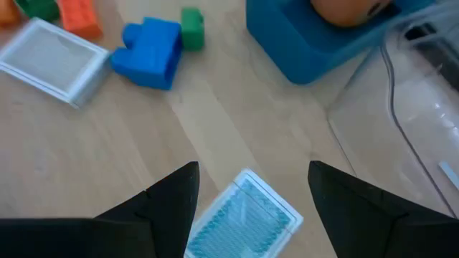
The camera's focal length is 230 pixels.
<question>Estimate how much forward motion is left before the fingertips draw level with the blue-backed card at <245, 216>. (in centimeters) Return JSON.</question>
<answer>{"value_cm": 7.3}</answer>
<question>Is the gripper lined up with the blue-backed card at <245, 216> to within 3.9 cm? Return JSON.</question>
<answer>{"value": false}</answer>
